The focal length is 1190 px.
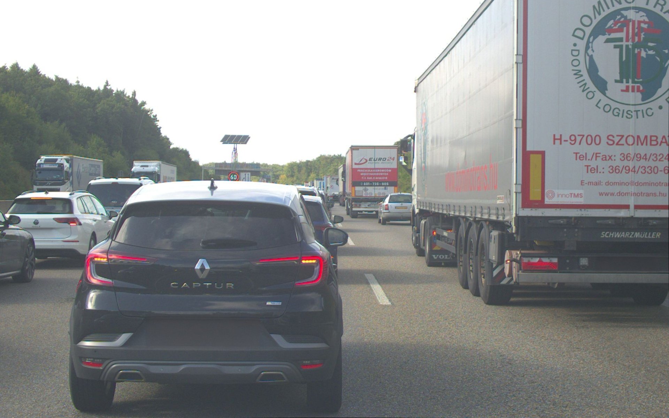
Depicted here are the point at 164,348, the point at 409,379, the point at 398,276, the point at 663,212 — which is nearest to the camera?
the point at 164,348

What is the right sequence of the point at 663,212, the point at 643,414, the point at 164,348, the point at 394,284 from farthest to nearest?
the point at 394,284, the point at 663,212, the point at 643,414, the point at 164,348

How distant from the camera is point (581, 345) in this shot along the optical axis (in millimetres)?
11889

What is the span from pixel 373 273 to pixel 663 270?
358 inches

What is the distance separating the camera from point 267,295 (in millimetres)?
7297

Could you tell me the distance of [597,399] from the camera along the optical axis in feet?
28.8

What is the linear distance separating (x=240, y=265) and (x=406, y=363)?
3.52 m

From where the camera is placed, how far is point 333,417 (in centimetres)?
759

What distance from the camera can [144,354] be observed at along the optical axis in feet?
24.2

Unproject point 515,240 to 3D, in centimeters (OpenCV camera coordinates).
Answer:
(223, 44, 1453)

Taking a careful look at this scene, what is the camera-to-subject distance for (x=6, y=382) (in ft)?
30.2

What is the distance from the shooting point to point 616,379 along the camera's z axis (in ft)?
31.9

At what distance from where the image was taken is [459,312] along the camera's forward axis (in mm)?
14904

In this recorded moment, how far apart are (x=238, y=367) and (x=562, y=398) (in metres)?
2.81

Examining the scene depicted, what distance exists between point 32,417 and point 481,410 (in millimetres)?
3054

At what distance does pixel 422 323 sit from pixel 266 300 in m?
6.41

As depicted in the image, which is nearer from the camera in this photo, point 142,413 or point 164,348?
point 164,348

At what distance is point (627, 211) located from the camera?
12.6 metres

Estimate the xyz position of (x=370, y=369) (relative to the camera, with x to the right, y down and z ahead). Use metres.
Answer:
(0.32, 1.38, 10.07)

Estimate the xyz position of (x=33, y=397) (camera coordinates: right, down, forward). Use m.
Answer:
(-2.15, 1.38, 8.61)

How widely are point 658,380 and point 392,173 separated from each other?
180ft

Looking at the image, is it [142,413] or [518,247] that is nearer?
[142,413]

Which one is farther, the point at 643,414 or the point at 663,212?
the point at 663,212
